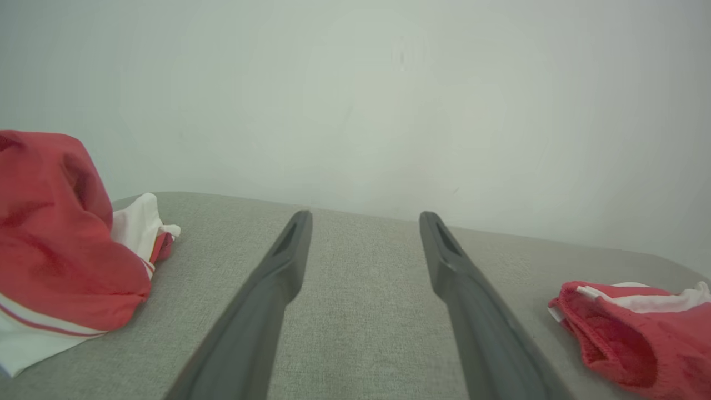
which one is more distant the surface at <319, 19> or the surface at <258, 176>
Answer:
the surface at <258, 176>
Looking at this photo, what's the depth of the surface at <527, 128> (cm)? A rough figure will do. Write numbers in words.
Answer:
fifty-five centimetres
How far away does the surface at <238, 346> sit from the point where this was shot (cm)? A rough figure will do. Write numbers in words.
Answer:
six centimetres
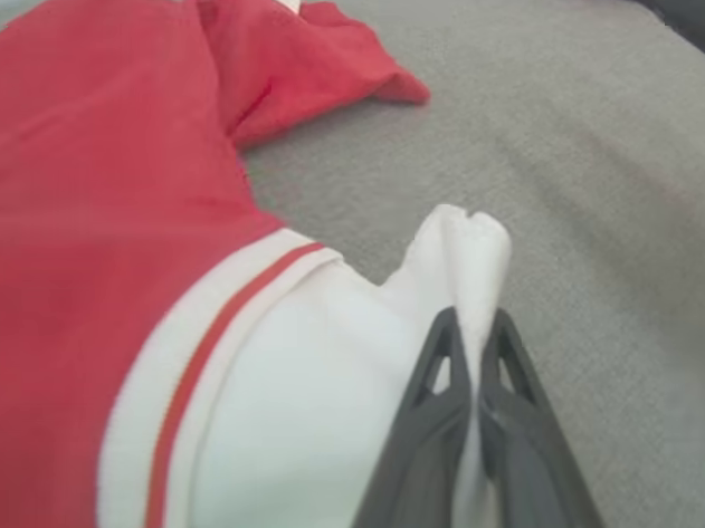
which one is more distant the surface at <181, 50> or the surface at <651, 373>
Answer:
the surface at <181, 50>
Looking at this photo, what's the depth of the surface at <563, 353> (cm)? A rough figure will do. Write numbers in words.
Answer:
twenty-two centimetres
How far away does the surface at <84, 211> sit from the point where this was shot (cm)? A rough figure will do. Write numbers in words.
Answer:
twenty centimetres
